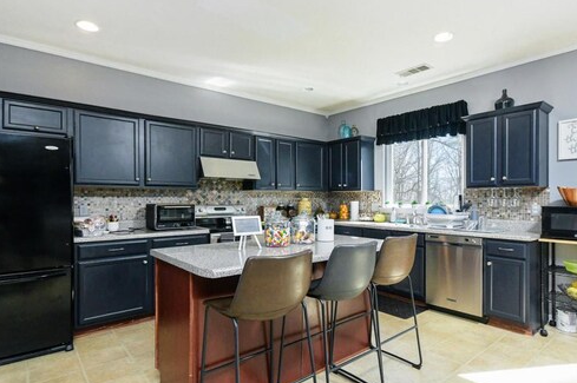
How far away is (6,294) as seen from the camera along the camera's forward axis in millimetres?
2859

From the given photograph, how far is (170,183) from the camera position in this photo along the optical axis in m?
4.23

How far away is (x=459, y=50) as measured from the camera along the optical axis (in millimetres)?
3593

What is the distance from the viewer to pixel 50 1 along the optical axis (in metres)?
2.93

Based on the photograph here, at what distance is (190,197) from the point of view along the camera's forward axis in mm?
4653

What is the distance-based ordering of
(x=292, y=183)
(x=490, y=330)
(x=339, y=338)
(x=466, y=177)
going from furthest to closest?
(x=292, y=183) → (x=466, y=177) → (x=490, y=330) → (x=339, y=338)

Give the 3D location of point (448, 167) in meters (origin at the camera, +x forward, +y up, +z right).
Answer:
(4.58, 0.30, 2.10)

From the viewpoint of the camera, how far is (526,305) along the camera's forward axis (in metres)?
3.11

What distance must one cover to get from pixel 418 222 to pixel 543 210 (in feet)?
5.17

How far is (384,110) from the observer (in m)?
5.36

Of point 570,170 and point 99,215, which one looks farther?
point 99,215

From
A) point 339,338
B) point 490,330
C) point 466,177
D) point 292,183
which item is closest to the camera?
point 339,338

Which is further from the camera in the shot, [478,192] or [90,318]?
[478,192]

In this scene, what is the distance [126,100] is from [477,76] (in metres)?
4.08

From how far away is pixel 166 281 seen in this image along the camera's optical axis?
7.61 feet

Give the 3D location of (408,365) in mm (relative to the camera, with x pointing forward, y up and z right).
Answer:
(2608, -1320, 912)

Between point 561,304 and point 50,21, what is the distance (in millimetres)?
5336

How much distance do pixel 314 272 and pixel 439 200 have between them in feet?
9.46

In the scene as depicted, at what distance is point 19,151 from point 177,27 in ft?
5.28

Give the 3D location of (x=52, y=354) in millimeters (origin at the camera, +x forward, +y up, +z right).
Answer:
(3030, -1333, -1911)

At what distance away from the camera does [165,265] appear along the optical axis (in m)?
2.36

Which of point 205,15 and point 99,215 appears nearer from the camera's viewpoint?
point 205,15

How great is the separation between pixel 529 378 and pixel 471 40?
293 cm
